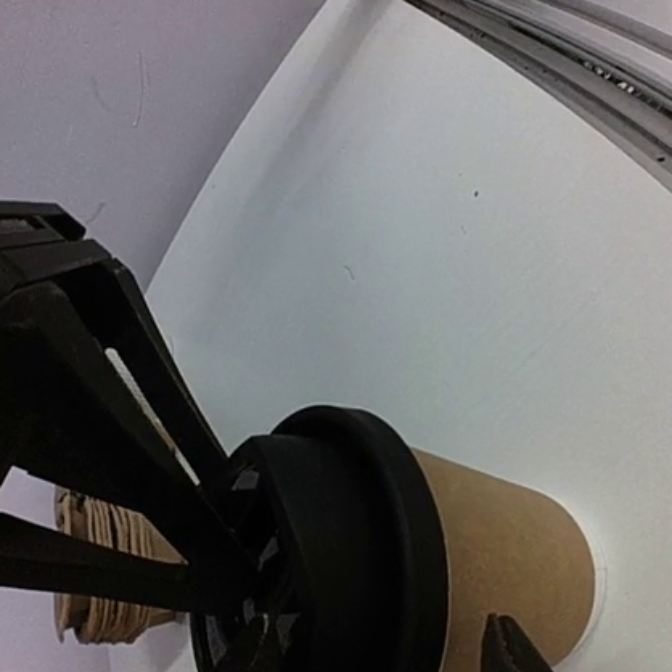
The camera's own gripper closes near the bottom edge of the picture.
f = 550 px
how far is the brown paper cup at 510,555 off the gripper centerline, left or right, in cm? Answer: right: 2.9 centimetres
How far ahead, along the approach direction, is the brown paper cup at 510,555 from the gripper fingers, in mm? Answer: ~30 millimetres
